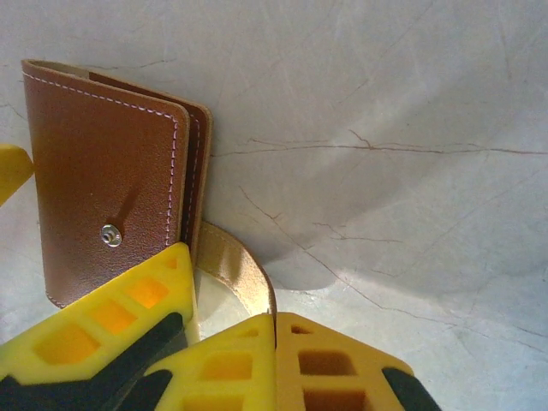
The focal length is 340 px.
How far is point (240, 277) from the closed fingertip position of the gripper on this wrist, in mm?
35

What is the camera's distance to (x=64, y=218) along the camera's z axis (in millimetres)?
132

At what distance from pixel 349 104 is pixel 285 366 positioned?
0.068 m

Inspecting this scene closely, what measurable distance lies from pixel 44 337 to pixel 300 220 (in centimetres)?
7.4

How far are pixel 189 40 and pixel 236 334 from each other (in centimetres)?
9.0

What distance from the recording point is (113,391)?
67 millimetres

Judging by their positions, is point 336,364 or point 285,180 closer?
point 336,364

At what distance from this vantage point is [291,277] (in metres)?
0.119

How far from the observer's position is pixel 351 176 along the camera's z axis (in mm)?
99

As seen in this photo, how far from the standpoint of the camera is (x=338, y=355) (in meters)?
0.070

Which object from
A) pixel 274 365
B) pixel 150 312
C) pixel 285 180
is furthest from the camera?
pixel 285 180

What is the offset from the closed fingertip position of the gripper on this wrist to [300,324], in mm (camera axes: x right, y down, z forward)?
(6, -6, -10)

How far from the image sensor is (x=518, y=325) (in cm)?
9.2

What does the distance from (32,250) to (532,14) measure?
0.233 m

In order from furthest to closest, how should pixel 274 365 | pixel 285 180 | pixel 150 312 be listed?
pixel 285 180, pixel 150 312, pixel 274 365

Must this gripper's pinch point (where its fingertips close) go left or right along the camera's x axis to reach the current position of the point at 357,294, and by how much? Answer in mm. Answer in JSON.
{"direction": "right", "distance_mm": 27}

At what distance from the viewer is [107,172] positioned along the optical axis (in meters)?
0.114

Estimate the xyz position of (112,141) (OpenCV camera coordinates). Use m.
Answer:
(-0.051, -0.021, 0.108)

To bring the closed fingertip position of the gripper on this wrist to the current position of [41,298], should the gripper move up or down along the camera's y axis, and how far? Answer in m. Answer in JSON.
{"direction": "down", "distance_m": 0.020}

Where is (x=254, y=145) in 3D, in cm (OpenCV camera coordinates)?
(-0.5, -2.0, 10.9)

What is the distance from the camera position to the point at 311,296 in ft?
0.385

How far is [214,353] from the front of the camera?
7.0 cm

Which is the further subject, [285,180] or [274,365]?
[285,180]

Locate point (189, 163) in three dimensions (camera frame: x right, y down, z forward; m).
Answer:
(-0.025, -0.014, 0.106)

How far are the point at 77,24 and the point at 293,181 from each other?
0.334 ft

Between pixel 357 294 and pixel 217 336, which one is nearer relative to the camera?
pixel 217 336

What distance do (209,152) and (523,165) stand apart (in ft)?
0.278
